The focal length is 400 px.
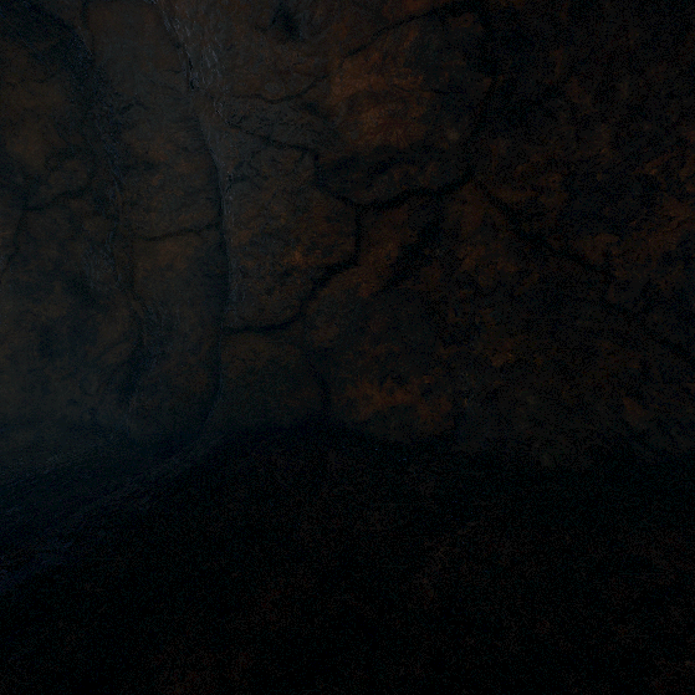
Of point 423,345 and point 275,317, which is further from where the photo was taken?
point 275,317

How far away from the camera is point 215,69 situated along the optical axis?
4130 millimetres

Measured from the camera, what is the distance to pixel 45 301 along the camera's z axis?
5.69 m

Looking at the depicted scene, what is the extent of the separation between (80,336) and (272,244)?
11.1 ft

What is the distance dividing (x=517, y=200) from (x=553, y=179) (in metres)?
0.42

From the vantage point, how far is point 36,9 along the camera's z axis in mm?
4111

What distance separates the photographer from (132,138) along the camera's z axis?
479 centimetres

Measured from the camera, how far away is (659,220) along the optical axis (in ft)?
11.5

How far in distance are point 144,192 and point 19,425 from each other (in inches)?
136

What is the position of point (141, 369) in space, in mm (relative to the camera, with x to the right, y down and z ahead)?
(-2652, 280, 5246)

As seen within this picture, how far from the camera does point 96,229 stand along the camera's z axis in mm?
5491

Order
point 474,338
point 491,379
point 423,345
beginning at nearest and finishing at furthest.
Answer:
point 491,379 → point 474,338 → point 423,345

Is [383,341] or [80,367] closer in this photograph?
[383,341]

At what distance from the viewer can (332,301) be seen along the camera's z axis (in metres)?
4.37

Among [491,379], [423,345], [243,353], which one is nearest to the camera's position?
[491,379]

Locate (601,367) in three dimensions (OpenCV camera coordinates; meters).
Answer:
(2.14, 0.16, 3.28)

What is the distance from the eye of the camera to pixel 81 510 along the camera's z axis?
10.7 feet

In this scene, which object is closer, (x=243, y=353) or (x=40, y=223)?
(x=243, y=353)

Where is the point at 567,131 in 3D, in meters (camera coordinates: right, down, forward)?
(1.98, -1.95, 3.45)

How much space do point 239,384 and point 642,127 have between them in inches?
179

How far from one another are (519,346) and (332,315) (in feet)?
6.47

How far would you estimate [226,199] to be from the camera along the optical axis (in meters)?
4.72

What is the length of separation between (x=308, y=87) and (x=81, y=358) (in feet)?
15.4
